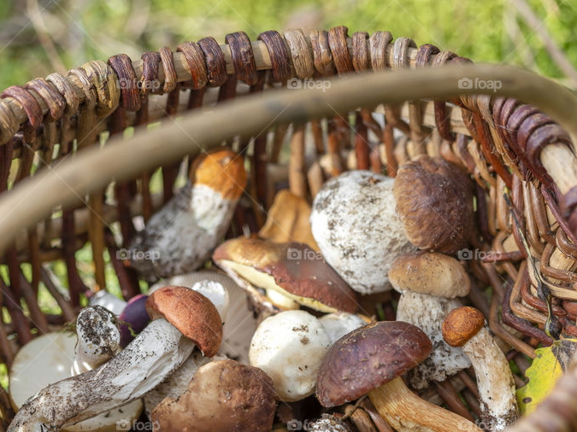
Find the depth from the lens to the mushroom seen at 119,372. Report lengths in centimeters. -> 42.1 centimetres
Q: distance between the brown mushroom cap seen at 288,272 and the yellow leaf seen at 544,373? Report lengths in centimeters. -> 13.8 centimetres
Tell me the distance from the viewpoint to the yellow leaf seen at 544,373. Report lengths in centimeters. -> 41.7 centimetres
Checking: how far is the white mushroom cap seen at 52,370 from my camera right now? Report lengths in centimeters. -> 45.9 centimetres
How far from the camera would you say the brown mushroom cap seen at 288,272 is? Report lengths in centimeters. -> 45.5 centimetres
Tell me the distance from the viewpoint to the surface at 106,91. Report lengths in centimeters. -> 44.0 centimetres
